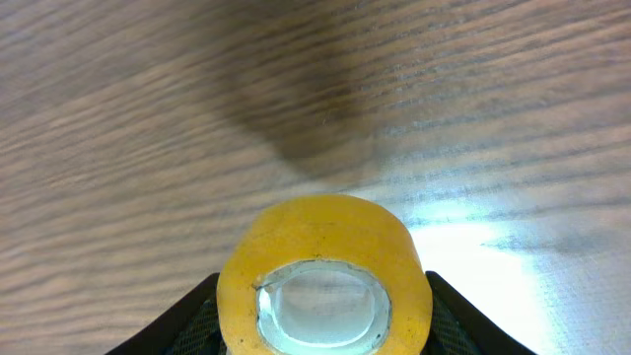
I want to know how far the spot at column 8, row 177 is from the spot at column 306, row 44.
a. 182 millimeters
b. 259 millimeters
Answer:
a
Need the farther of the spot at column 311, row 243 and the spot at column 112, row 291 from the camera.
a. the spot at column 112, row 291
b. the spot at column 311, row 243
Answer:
a
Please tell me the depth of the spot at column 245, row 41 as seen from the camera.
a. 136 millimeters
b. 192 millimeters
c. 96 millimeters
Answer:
a
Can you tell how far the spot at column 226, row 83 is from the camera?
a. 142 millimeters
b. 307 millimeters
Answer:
a
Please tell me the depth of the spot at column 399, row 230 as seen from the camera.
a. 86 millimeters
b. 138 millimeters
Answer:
a
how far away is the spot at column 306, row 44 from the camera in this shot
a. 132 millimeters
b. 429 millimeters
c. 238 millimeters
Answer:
a
